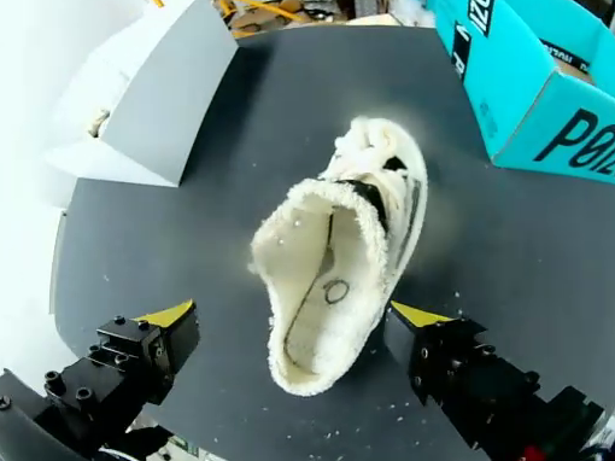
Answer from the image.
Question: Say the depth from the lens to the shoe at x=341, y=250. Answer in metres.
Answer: 0.235m.

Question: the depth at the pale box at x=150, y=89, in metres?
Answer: 0.226m.

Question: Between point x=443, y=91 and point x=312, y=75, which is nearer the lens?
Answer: Point x=443, y=91.

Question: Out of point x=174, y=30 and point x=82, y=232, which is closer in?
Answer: Point x=174, y=30.

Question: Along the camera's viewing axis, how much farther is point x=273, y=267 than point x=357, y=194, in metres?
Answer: 0.055m.

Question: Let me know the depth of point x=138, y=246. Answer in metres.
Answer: 0.313m.

